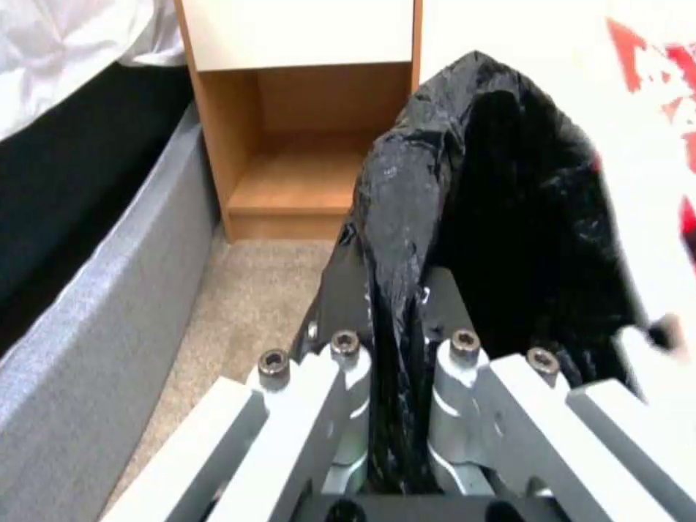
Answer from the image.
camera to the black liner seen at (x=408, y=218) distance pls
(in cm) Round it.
Close to 12 cm.
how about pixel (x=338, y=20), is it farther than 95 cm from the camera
no
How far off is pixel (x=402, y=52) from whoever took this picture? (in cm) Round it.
57 cm from the camera.
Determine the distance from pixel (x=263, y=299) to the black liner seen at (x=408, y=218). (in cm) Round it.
I'd say 58 cm.
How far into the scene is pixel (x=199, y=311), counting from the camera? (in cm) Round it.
Approximately 65 cm.
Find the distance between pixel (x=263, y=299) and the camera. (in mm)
It's roughly 665 mm from the lens.
